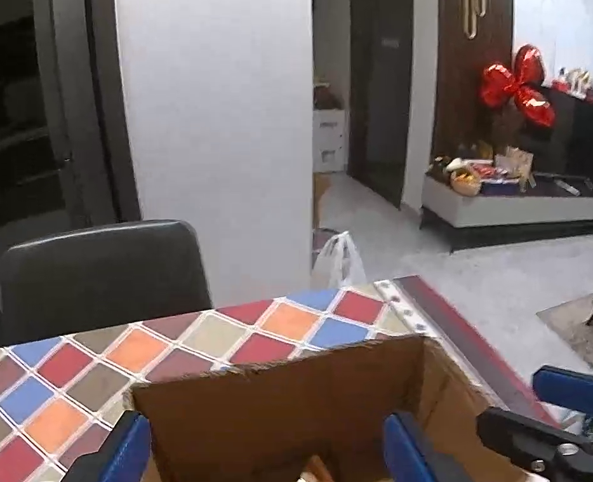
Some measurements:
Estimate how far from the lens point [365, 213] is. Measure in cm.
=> roughly 280.7 centimeters
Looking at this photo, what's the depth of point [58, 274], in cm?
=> roughly 55.9 centimeters
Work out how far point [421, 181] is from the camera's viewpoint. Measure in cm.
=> roughly 253.4 centimeters
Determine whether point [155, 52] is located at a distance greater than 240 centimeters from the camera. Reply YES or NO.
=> NO
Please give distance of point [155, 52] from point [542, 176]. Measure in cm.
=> roughly 281.2 centimeters
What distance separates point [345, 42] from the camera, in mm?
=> roughly 3172 millimeters
